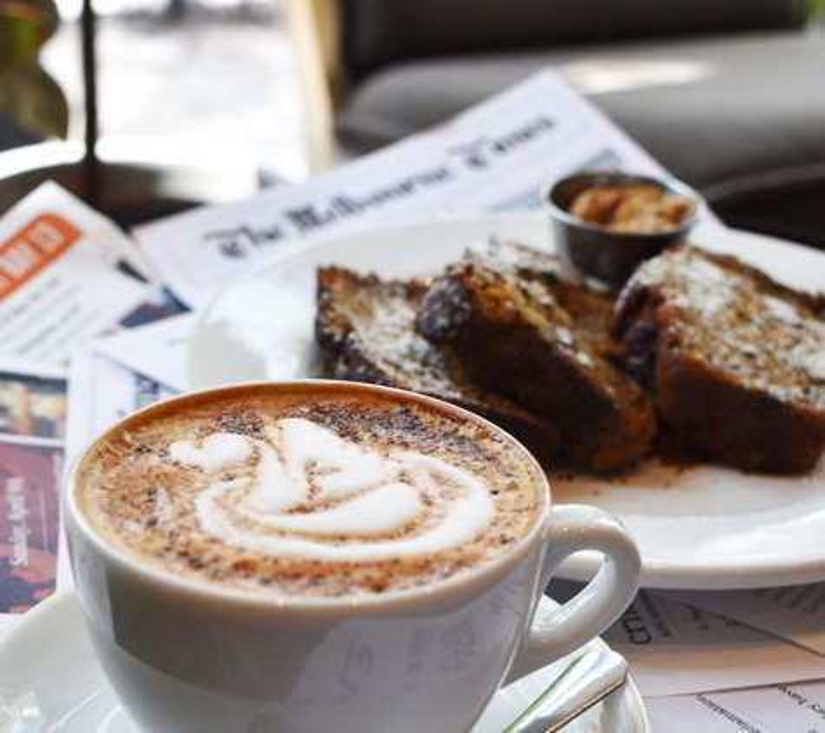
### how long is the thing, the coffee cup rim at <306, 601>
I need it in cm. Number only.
8.6

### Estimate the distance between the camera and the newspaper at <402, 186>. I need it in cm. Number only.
63.8

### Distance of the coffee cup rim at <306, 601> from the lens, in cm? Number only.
26.0

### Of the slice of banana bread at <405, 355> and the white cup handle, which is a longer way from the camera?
slice of banana bread

